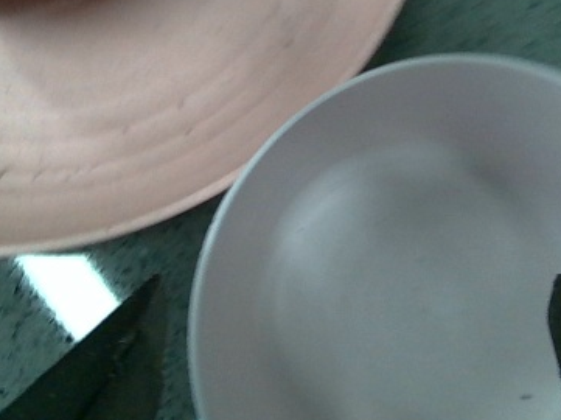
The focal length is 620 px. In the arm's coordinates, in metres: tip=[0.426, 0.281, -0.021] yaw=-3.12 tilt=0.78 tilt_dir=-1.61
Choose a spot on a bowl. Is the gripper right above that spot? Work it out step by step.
Bowl: pixel (266, 178)
Going straight down, the gripper lands at: (308, 300)
Offset right in the picture ≈ -0.012 m
Offset up in the picture ≈ 0.024 m
Picture right, in the arm's axes = (cos(yaw), sin(yaw)) = (cos(-3.12), sin(-3.12)) = (-1.000, -0.022)
Picture up, in the arm's axes = (-sin(yaw), cos(yaw)) = (0.022, -1.000)
Move = offset right × picture right + offset up × picture up = -0.012 × (-1.000, -0.022) + 0.024 × (0.022, -1.000) = (0.013, -0.024) m
Target = tip + move = (0.426, 0.281) + (0.013, -0.024) = (0.439, 0.257) m
Distance to move = √(0.013² + (-0.024)²) = 0.027 m
Lined up (within 0.02 m)? 0.027 ≥ 0.02, so no
